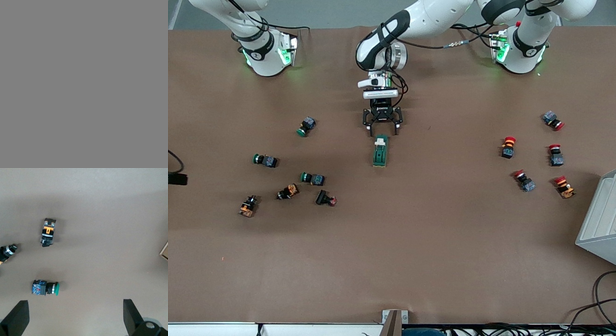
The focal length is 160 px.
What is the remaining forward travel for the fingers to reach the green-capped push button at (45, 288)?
0.302 m.

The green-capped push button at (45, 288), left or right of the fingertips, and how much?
0.109 m left.

